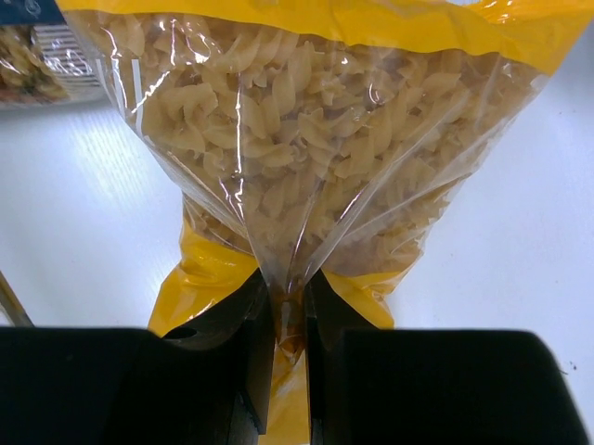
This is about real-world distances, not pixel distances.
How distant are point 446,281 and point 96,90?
11.33 inches

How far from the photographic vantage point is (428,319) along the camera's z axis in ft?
1.01

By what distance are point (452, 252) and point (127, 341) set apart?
29.6 cm

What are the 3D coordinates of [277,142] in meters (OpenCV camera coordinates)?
(-0.010, -0.027, 0.128)

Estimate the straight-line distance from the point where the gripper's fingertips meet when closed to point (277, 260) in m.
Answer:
0.03

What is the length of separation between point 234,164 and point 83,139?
19.3 centimetres

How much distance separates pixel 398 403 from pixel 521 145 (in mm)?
305

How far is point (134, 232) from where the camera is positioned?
0.28 m

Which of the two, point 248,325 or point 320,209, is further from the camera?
point 320,209

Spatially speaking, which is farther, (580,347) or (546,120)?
(580,347)

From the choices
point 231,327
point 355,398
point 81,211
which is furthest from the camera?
point 81,211

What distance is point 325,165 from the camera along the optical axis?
127mm

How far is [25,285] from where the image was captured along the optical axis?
0.28m

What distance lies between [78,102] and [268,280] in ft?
0.74

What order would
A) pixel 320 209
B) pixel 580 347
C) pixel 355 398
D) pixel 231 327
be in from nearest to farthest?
pixel 355 398
pixel 231 327
pixel 320 209
pixel 580 347

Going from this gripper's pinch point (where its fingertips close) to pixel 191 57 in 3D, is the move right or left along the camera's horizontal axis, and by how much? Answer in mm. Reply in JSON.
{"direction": "left", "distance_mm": 34}

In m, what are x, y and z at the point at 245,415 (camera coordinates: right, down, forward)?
(-0.013, 0.041, 0.076)

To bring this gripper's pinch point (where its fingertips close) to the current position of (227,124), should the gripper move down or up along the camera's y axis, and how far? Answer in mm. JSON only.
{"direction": "up", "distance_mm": 52}

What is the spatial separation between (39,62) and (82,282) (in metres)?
0.16

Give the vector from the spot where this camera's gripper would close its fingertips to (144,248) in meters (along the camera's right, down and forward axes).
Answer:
(-0.118, 0.003, 0.130)

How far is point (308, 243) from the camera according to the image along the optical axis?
0.12 m

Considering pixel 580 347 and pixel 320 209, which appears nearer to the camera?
pixel 320 209

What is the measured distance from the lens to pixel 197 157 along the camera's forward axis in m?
0.13

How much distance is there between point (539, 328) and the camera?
0.32 meters

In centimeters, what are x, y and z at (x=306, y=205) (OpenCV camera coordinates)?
(0.0, -0.5, 12.3)

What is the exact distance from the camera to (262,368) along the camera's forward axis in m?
0.10

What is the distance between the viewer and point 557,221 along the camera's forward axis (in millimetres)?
296
